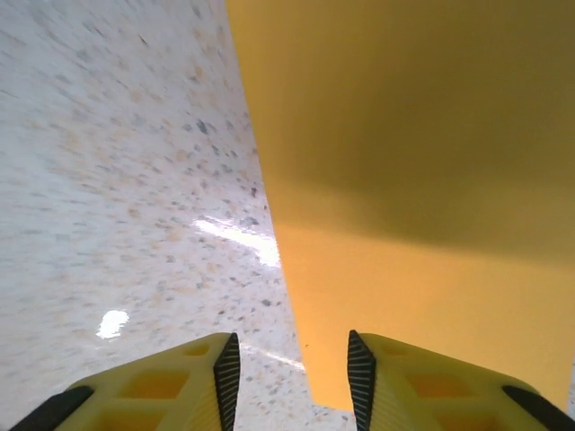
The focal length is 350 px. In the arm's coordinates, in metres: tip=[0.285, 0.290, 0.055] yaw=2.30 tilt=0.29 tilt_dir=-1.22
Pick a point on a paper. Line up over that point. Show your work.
Paper: at (404, 180)
Where the gripper would land: (325, 271)
Gap right in the image ≈ 0.025 m
Gap up in the image ≈ 0.037 m
Image right, in the arm's axes = (cos(yaw), sin(yaw)) = (cos(2.30), sin(2.30)) = (-0.666, 0.746)
Image up, in the arm's axes = (-sin(yaw), cos(yaw)) = (-0.746, -0.666)
Move = gap right · image right + gap up · image up = 0.025 · (-0.666, 0.746) + 0.037 · (-0.746, -0.666) = (-0.044, -0.006) m
New position = tip + move = (0.285, 0.290) + (-0.044, -0.006) = (0.241, 0.284) m
Length of the move = √((-0.044)² + (-0.006)²) = 0.044 m
Lined up already (within 0.02 m)? 0.044 ≥ 0.02, so no
